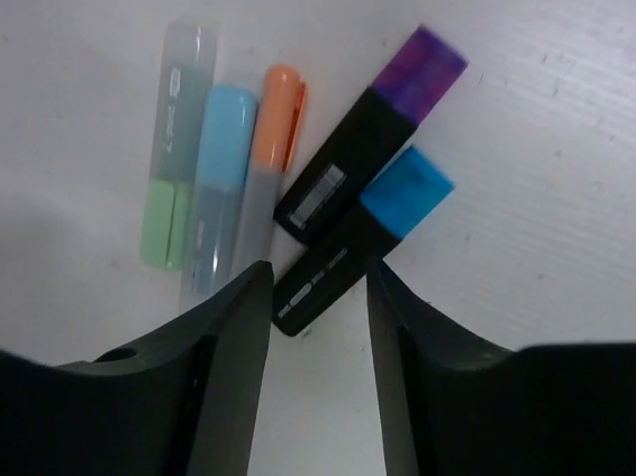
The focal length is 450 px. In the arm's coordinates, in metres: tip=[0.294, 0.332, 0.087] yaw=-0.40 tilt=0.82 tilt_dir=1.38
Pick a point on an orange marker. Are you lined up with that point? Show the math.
Orange marker: at (283, 94)
Spot straight below the gripper: (347, 246)
Offset right in the picture ≈ -0.025 m
Offset up in the picture ≈ 0.065 m
Picture right, in the arm's axes = (cos(yaw), sin(yaw)) = (cos(-0.40), sin(-0.40)) = (0.921, -0.389)
Picture up, in the arm's axes = (-sin(yaw), cos(yaw)) = (0.389, 0.921)
Move = offset right × picture right + offset up × picture up = -0.025 × (0.921, -0.389) + 0.065 × (0.389, 0.921) = (0.002, 0.070) m
Goal = tip + move = (0.294, 0.332) + (0.002, 0.070) = (0.296, 0.402) m
Length of the move = √(0.002² + 0.070²) = 0.070 m
Lined up (within 0.02 m)? 0.070 ≥ 0.02, so no
